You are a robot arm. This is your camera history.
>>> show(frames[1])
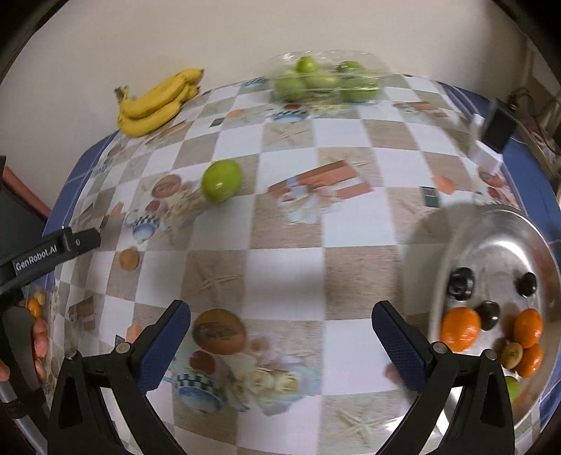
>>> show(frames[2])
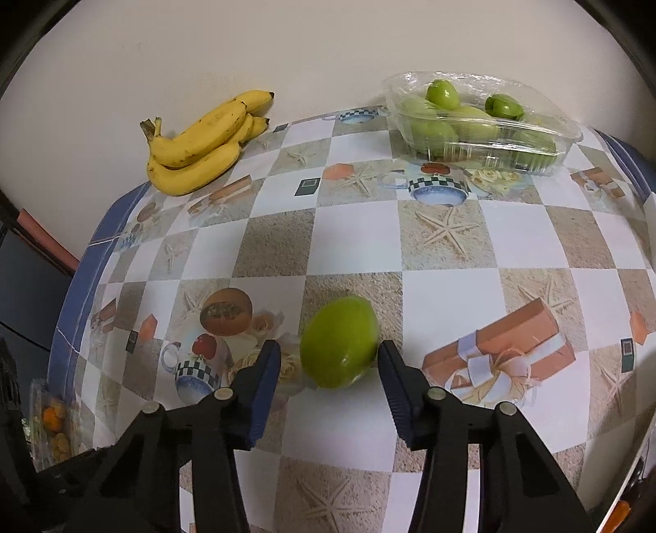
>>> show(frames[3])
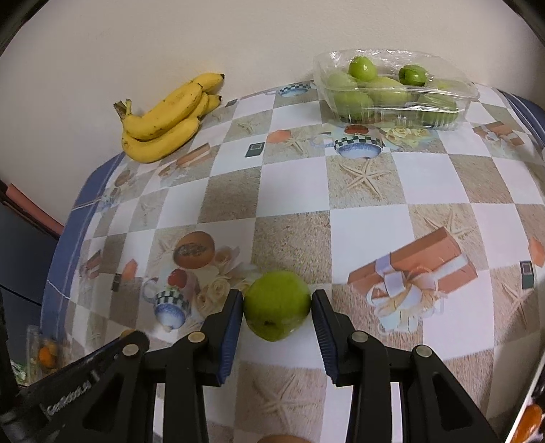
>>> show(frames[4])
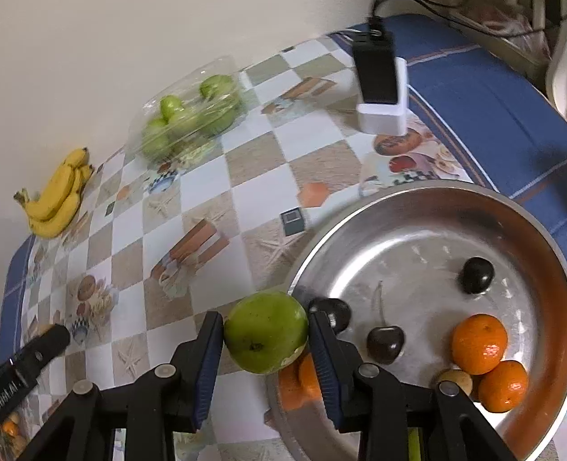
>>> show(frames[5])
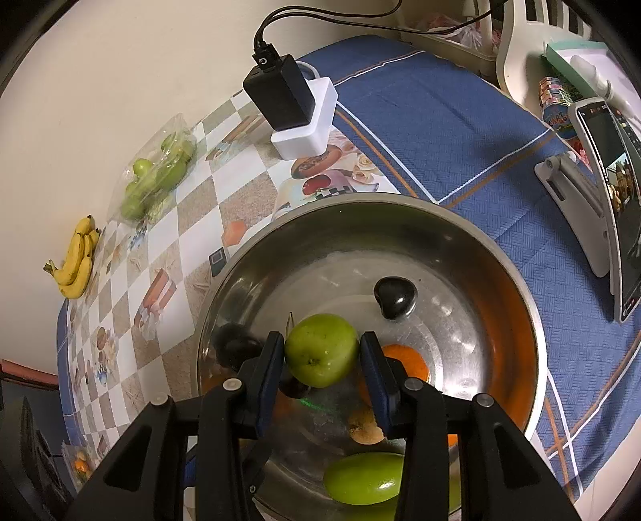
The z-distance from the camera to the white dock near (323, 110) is two hundred six millimetres.
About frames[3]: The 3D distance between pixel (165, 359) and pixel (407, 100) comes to two hundred seventy-two millimetres.
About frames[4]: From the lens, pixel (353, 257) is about two hundred six millimetres away.
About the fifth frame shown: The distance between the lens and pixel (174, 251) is two hundred fifty-five millimetres.
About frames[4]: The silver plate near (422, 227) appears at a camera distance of one hundred ninety-eight millimetres.
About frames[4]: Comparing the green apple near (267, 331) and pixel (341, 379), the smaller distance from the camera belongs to pixel (341, 379).
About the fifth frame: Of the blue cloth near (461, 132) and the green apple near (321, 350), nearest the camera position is the green apple.
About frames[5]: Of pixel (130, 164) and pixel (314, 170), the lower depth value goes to pixel (314, 170).
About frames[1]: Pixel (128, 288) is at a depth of two hundred three millimetres.
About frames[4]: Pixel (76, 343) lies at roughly two hundred eighty-six millimetres from the camera.
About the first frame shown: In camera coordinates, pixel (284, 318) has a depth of one hundred sixty-three millimetres.
